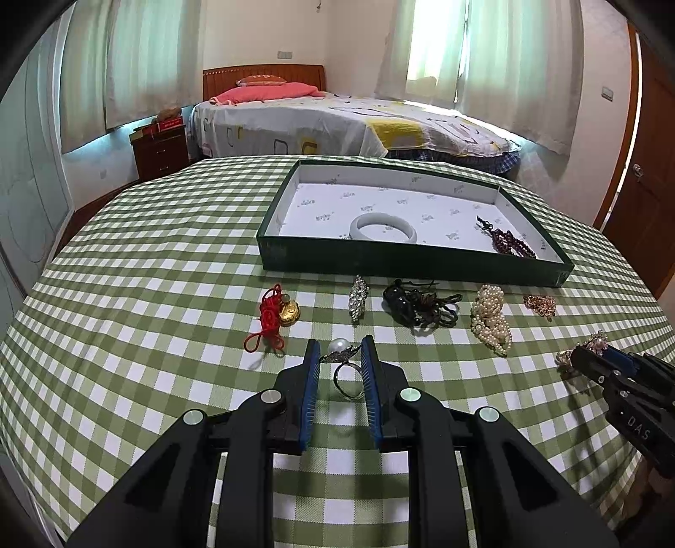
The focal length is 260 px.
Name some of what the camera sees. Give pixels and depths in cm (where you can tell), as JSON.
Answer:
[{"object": "red-cord gold charm", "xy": [278, 316]}, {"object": "silver pearl ring", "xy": [343, 364]}, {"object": "white bangle", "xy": [382, 228]}, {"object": "green tray", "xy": [379, 258], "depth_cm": 20.3}, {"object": "crystal clip", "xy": [358, 296], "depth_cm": 19.0}]

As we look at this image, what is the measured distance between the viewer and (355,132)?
1.896ft

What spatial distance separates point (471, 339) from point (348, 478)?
130mm

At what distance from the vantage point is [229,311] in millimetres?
180

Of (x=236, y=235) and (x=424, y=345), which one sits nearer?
(x=424, y=345)

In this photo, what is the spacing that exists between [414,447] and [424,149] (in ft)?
2.686

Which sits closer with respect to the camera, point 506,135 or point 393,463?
point 393,463

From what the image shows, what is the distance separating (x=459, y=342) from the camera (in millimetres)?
171

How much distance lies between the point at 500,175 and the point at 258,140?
1385 millimetres

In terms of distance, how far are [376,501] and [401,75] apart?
2.355 metres

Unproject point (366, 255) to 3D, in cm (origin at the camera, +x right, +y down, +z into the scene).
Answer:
(2.0, -2.1, 20.2)

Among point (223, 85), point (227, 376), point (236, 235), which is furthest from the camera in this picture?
point (223, 85)

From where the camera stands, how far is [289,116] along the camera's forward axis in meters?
0.745

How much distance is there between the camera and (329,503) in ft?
0.303

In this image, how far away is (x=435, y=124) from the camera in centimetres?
90.2

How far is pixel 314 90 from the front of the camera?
183.9cm

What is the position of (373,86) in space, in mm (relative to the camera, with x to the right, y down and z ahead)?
(302, -1835, 1904)

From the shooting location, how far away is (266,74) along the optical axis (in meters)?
1.851
